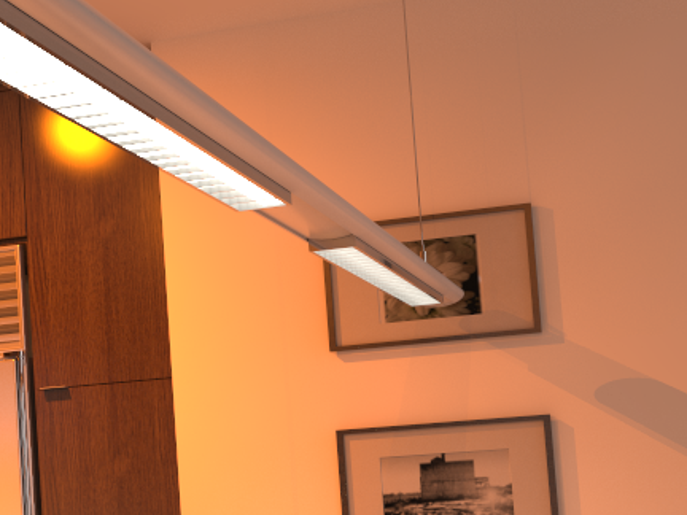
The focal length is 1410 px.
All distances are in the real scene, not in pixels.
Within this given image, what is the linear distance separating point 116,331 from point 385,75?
3.01 ft

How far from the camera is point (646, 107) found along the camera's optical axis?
3.28m

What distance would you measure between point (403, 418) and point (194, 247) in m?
0.67

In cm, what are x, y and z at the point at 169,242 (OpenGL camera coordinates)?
(-43, 4, -349)

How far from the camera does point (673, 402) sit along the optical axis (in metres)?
3.18

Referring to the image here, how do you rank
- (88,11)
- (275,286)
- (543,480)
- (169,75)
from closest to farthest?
(88,11) → (169,75) → (543,480) → (275,286)

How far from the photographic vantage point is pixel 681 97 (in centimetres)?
327

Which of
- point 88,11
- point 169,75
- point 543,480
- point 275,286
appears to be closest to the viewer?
point 88,11

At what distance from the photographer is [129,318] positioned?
3532mm

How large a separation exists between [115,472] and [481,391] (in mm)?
941

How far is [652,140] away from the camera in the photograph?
10.7 feet

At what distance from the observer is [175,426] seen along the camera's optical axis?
3427 millimetres

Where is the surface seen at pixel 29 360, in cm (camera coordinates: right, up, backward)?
(-82, -27, -363)

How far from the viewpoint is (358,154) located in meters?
3.42

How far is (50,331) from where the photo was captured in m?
3.57

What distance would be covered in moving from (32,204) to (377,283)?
134 cm

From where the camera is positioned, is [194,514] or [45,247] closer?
[194,514]

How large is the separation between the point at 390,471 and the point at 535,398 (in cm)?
37

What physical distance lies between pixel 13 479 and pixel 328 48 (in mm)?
1336

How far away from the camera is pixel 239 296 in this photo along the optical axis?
3.43m

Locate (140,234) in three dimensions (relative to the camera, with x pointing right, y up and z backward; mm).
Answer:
(-513, 59, -3553)

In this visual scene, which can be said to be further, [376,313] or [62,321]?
[62,321]

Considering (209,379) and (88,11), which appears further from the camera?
(209,379)
